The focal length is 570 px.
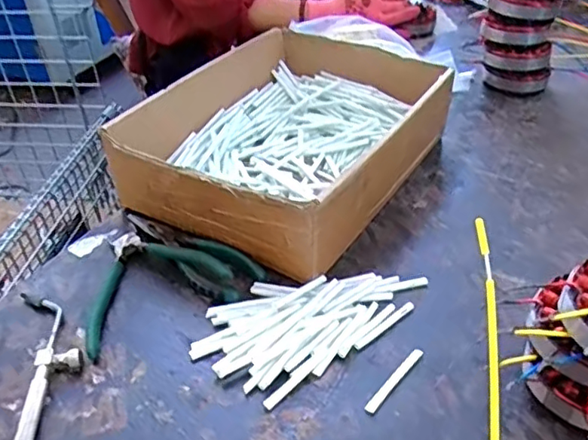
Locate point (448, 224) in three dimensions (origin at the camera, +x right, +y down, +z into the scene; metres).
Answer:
(0.150, 0.005, 0.558)

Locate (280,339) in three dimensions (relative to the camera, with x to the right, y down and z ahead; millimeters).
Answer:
(-10, 90, 435)

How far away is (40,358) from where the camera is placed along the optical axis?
429 millimetres

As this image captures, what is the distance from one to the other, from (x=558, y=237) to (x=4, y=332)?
498mm

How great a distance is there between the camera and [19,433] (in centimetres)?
38.6

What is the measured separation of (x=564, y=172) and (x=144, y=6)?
78.4 centimetres

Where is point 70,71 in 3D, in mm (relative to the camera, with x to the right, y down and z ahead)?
(-472, -314, 1213)

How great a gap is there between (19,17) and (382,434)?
42.25 inches

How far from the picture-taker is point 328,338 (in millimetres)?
444

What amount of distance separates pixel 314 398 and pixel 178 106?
13.57 inches

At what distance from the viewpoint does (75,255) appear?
53.8cm

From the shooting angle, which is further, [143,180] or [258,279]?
[143,180]

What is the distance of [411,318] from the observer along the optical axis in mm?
466

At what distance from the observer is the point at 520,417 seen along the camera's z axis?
0.396m

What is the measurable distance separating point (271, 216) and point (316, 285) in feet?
0.235

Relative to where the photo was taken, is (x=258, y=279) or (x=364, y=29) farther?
(x=364, y=29)

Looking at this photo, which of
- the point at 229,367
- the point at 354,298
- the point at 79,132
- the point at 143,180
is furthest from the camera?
the point at 79,132

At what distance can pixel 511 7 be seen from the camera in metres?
0.732

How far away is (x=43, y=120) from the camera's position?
4.481 feet

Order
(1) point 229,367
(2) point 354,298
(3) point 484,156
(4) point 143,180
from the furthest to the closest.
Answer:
(3) point 484,156 > (4) point 143,180 > (2) point 354,298 > (1) point 229,367

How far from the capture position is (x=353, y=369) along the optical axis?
0.429 metres

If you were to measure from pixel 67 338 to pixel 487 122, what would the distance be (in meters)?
0.542
